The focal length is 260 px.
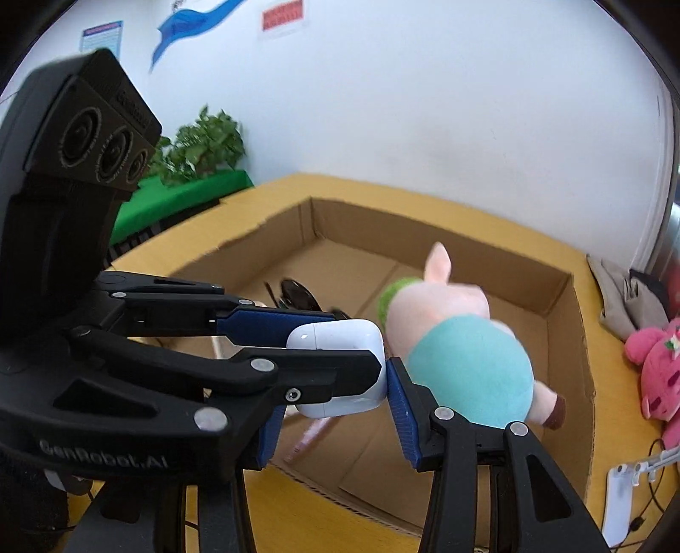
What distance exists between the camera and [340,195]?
0.728 m

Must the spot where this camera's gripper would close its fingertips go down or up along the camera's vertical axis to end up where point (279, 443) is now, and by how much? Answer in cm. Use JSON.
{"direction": "down", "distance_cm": 9.2}

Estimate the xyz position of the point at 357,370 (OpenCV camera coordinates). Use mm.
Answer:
(8, 29, 95)

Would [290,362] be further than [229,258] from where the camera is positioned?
No

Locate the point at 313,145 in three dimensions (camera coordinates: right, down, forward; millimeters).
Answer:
(-91, -575, 896)

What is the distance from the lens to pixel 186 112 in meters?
1.138

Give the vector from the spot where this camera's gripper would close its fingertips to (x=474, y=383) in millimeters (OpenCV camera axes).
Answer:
(84, 19, 10)

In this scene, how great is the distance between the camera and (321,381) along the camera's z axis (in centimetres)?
8.1

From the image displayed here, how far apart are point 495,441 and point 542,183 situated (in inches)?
31.69

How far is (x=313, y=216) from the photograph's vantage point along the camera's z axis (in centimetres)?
45.7

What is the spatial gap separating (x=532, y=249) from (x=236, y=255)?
650mm

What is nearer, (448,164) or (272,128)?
(448,164)

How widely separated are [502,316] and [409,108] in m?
0.682

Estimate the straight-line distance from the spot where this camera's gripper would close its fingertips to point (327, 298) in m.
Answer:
0.218

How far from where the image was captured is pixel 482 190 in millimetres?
663

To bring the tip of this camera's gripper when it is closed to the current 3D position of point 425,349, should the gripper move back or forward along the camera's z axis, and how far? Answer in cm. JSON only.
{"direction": "forward", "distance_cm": 5.3}

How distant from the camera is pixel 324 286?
0.366 meters

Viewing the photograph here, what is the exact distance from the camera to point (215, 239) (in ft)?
1.657

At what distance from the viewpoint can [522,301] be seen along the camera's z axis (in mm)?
322

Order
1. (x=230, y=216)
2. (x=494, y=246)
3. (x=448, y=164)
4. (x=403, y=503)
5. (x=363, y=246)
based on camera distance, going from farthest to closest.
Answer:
1. (x=448, y=164)
2. (x=230, y=216)
3. (x=363, y=246)
4. (x=494, y=246)
5. (x=403, y=503)

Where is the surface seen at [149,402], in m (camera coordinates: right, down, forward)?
(-0.040, 0.023, 0.041)

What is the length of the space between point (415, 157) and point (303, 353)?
32.53 inches

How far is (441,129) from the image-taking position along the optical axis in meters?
0.624

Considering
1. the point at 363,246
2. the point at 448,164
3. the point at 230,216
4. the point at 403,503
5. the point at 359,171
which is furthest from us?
the point at 359,171

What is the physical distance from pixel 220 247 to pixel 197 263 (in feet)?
0.129

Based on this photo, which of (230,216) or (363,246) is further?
(230,216)

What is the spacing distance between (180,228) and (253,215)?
0.652 feet
